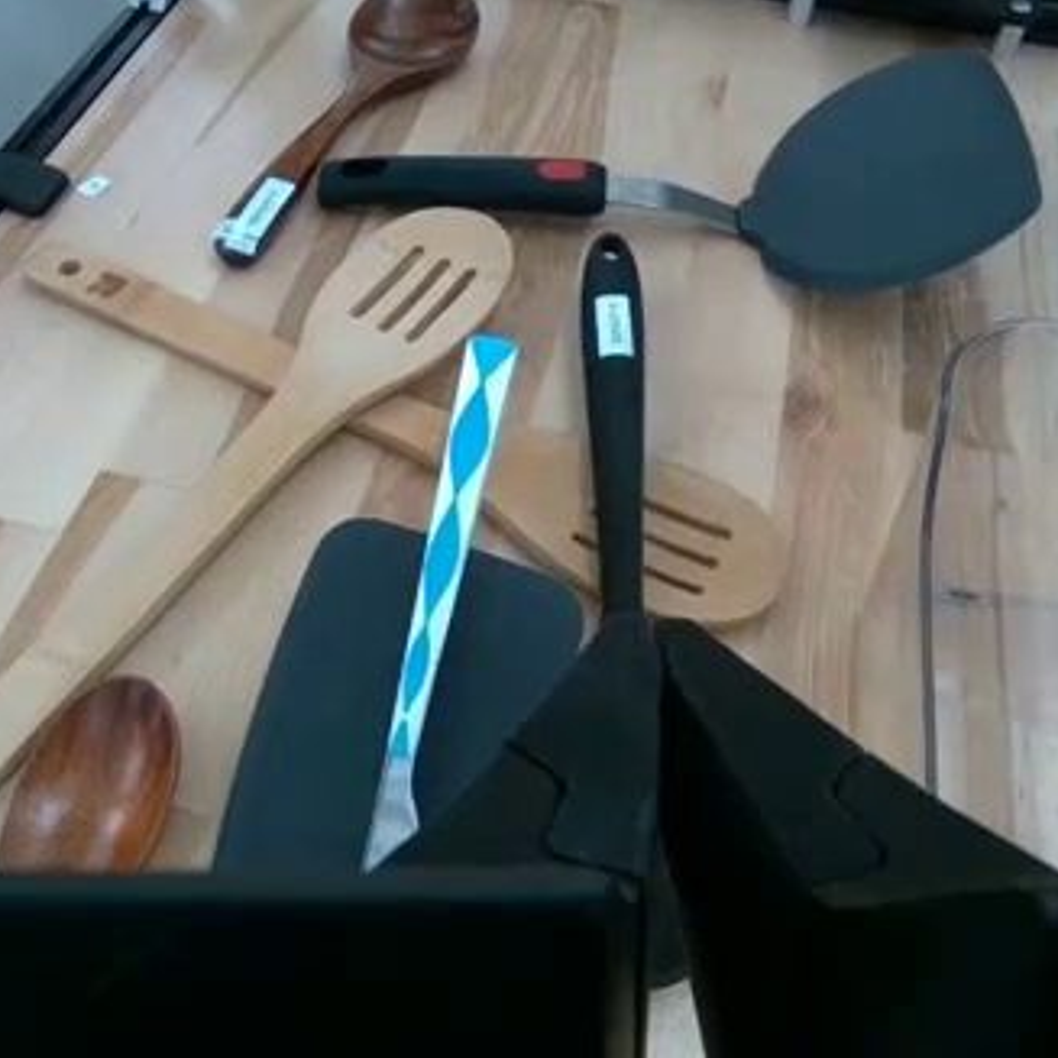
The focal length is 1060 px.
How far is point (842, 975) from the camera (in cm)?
5.3
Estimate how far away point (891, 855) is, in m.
0.060
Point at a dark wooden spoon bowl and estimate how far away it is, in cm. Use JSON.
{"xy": [95, 787], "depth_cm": 27.1}
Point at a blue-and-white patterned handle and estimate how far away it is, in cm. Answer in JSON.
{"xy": [493, 351], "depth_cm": 30.2}
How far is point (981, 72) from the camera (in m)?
0.411
